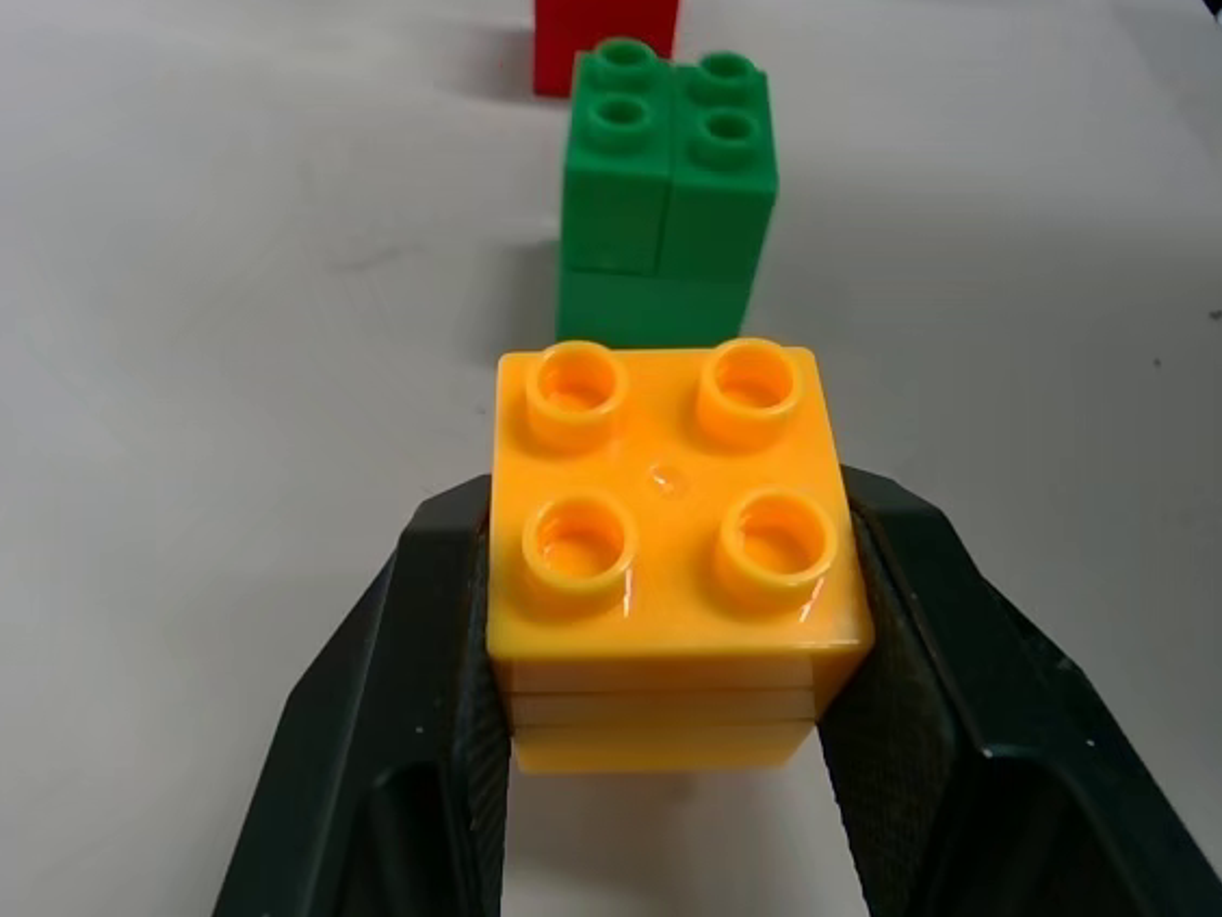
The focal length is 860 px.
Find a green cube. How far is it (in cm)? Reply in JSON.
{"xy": [618, 161], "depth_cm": 11.9}
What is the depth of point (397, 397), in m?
0.142
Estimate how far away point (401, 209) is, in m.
0.170
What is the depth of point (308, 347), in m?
0.148
